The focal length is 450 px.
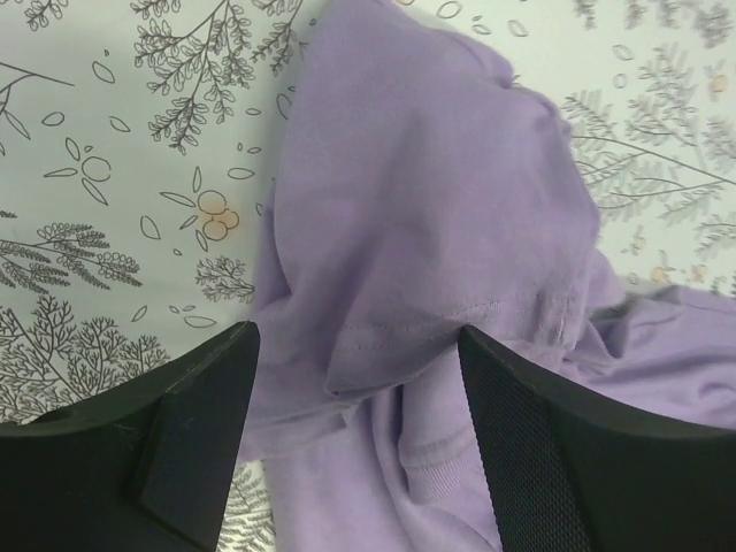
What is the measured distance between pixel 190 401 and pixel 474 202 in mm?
85

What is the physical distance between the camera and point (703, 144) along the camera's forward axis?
0.224 metres

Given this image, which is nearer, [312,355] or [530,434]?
[530,434]

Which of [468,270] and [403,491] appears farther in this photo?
[403,491]

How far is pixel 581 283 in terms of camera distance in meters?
0.130

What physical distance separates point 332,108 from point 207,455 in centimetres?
10.0

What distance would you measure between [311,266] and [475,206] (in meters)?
0.054

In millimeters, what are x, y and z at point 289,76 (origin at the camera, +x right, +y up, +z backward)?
(-24, 70, -153)

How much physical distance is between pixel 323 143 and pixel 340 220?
2.4 cm

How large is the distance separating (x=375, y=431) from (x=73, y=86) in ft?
0.535

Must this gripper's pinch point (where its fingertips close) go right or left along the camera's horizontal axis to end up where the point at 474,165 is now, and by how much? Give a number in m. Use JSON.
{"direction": "right", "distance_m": 0.033}

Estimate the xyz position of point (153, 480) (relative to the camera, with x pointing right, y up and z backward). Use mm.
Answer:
(-36, -35, -78)

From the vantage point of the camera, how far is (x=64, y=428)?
61mm

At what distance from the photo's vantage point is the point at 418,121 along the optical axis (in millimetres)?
125

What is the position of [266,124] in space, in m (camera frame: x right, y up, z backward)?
(-0.032, 0.054, -0.156)

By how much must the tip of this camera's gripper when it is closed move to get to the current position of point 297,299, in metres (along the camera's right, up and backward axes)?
(-0.019, 0.012, -0.001)

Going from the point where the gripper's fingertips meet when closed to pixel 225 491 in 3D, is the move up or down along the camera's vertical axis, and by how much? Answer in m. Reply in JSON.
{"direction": "down", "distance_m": 0.038}

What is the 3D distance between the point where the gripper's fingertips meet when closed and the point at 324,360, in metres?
0.015

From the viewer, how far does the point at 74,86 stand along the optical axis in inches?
5.32

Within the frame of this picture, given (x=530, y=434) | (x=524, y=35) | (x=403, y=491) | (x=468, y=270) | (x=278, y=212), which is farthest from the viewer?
(x=403, y=491)

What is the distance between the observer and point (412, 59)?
0.129 m

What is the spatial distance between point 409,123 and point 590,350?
0.458ft

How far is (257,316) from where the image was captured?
172 millimetres

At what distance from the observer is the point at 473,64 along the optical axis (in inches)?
5.31

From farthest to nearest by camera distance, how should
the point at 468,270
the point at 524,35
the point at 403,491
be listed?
the point at 403,491 → the point at 524,35 → the point at 468,270

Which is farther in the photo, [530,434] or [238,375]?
[238,375]

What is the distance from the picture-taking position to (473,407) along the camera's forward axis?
131mm
